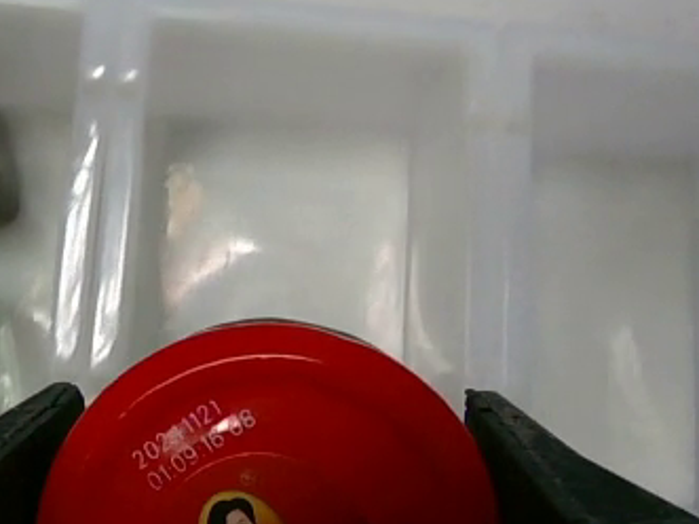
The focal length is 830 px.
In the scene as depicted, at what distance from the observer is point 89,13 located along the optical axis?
253 mm

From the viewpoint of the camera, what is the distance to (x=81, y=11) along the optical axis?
25.3cm

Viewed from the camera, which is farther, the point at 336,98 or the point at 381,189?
the point at 381,189

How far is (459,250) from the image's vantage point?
0.258 meters

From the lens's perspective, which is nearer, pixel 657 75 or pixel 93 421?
pixel 93 421

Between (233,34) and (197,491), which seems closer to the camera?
(197,491)

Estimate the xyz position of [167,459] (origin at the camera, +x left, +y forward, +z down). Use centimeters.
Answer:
(2.2, 10.0, 2.4)

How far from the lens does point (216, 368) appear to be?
10.4 centimetres

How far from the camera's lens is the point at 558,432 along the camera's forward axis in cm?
32.7

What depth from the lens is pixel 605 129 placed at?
12.65 inches

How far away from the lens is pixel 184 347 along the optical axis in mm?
106

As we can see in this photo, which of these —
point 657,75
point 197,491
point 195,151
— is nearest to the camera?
point 197,491

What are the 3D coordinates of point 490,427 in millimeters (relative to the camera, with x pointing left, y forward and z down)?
(-21, 125, 25)

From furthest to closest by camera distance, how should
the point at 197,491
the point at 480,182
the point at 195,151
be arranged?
the point at 195,151, the point at 480,182, the point at 197,491

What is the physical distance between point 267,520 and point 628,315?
0.898 feet

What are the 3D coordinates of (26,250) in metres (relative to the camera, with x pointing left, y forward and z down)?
(0.122, 0.307, -0.004)

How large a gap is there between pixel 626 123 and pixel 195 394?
257 millimetres

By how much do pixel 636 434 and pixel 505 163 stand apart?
0.450ft

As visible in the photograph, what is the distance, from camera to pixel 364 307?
324mm

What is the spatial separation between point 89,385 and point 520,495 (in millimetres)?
156

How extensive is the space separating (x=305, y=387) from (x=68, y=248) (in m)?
0.155

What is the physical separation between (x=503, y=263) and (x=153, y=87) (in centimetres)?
12.4

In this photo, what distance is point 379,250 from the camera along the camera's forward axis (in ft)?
1.084
